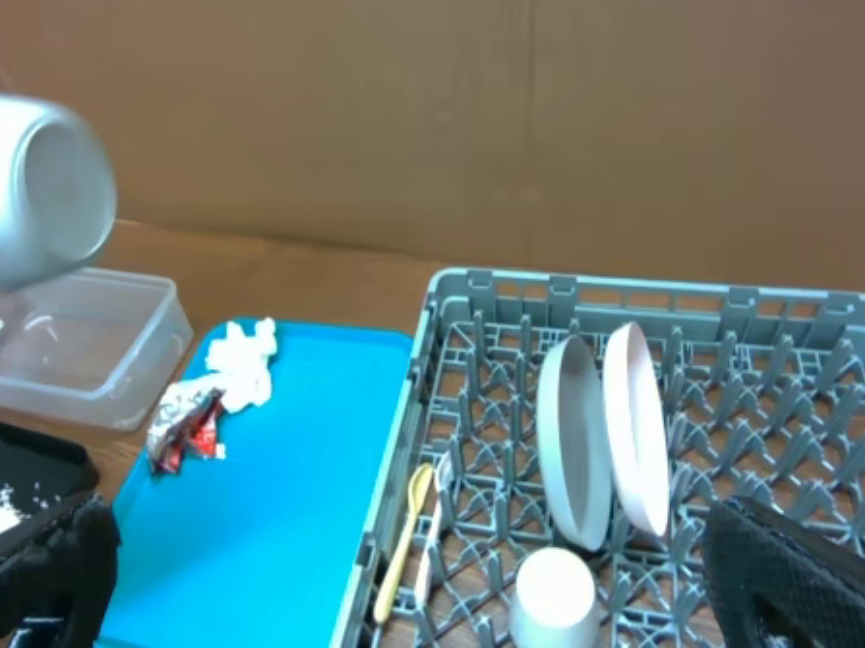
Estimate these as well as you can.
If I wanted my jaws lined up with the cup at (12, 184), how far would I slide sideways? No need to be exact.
Approximately 23 centimetres to the left.
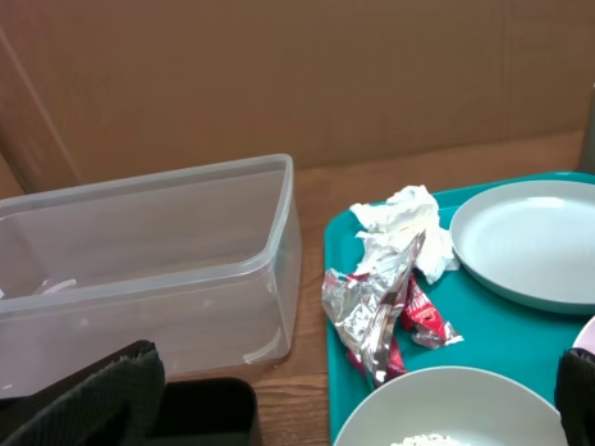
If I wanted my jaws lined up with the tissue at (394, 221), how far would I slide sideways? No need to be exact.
Approximately 3 centimetres to the right.
